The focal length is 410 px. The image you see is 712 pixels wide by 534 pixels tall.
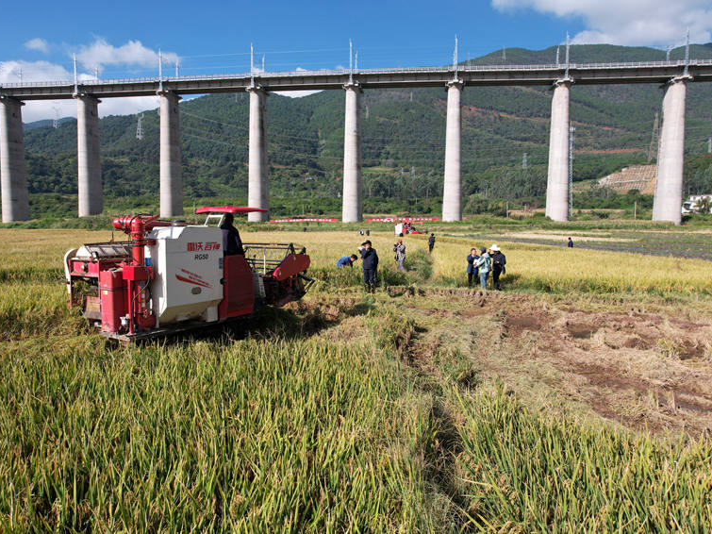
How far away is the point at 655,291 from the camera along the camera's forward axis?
14.4 m

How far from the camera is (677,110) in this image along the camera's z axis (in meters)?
51.8

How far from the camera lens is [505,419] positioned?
390 centimetres

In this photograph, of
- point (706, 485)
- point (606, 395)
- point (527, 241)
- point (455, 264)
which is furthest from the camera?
point (527, 241)

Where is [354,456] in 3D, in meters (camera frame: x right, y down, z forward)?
(-0.02, 1.47, 3.21)

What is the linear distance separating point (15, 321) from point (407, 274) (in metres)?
13.0

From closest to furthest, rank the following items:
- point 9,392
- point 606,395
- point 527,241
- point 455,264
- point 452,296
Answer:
1. point 9,392
2. point 606,395
3. point 452,296
4. point 455,264
5. point 527,241

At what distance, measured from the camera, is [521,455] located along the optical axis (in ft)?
10.9

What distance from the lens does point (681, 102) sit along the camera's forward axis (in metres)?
51.8

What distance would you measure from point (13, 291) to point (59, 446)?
28.6ft

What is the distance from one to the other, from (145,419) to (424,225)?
2109 inches

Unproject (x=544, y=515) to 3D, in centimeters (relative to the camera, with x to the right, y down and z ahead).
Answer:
(123, 163, 275)

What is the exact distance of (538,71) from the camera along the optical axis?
5240 cm

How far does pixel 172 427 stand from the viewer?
11.8 feet

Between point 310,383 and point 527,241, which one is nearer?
point 310,383

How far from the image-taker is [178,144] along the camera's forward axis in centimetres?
5299

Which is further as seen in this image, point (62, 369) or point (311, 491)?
point (62, 369)

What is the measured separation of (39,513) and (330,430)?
205 centimetres

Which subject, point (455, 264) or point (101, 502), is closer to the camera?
point (101, 502)

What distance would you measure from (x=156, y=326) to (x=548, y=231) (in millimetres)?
49507

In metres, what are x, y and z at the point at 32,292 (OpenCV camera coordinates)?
(-7.77, 0.60, 9.65)

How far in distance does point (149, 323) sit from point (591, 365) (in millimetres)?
7492

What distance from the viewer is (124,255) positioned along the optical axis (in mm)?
6659
